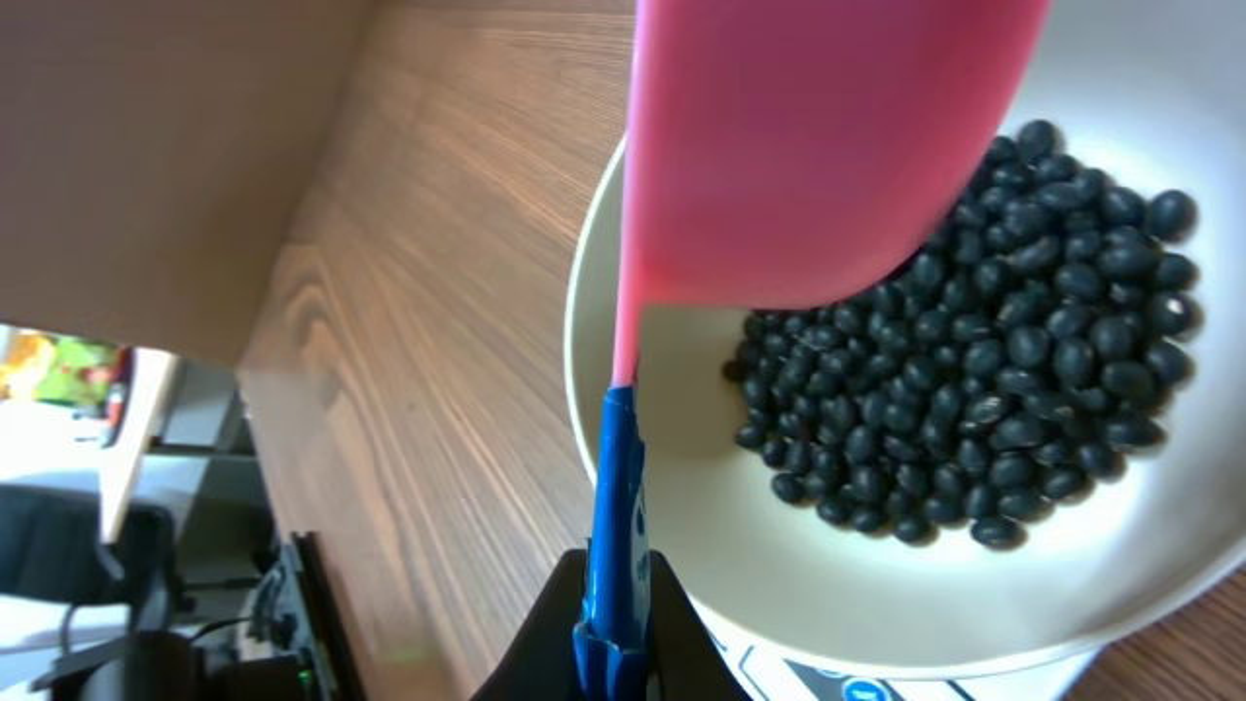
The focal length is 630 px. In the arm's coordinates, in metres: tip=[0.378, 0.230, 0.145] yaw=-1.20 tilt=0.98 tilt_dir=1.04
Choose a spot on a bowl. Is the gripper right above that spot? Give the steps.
Bowl: pixel (877, 606)
Where the gripper would land: (865, 561)
Gap right in the picture ~ 0.008 m
Gap up in the picture ~ -0.009 m
Picture right, in the arm's axes = (cos(yaw), sin(yaw)) = (cos(-1.20), sin(-1.20)) = (0.362, -0.932)
Picture up, in the arm's axes = (-sin(yaw), cos(yaw)) = (0.932, 0.362)
Move = gap right * picture right + gap up * picture up = 0.008 * (0.362, -0.932) + (-0.009) * (0.932, 0.362) = (-0.005, -0.011) m
Target = tip + move = (0.378, 0.230) + (-0.005, -0.011) = (0.373, 0.219) m
Length of the move = sqrt((-0.005)**2 + (-0.011)**2) = 0.012 m
Lined up (within 0.02 m)? 0.012 < 0.02, so yes
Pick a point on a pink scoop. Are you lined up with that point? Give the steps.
Pink scoop: pixel (820, 106)
Where the gripper would land: (865, 561)
Gap right in the picture ~ 0.042 m (measured parallel to the ground, though from here the point appears left of the landing spot)
Gap up in the picture ~ 0.058 m
Picture right, in the arm's axes = (cos(yaw), sin(yaw)) = (cos(-1.20), sin(-1.20)) = (0.362, -0.932)
Picture up, in the arm's axes = (-sin(yaw), cos(yaw)) = (0.932, 0.362)
Move = gap right * picture right + gap up * picture up = 0.042 * (0.362, -0.932) + 0.058 * (0.932, 0.362) = (0.069, -0.018) m
Target = tip + move = (0.378, 0.230) + (0.069, -0.018) = (0.447, 0.212) m
Length of the move = sqrt(0.069**2 + (-0.018)**2) = 0.071 m
Lined up (within 0.02 m)? 0.071 >= 0.02, so no
